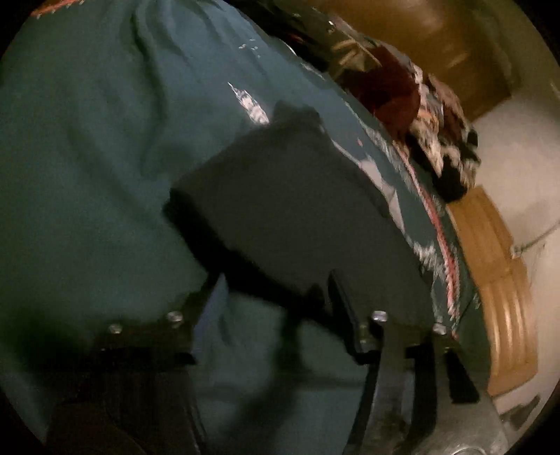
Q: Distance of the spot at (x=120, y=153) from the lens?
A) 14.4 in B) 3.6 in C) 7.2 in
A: B) 3.6 in
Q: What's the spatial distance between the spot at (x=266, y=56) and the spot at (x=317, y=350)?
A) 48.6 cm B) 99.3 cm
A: A) 48.6 cm
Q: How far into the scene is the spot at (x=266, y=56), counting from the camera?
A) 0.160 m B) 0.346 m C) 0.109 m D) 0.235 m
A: B) 0.346 m
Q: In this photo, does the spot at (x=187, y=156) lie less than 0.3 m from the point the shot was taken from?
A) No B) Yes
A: B) Yes
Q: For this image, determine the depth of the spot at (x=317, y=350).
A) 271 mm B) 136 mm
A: B) 136 mm
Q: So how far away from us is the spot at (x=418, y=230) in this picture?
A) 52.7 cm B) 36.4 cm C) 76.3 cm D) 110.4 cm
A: A) 52.7 cm
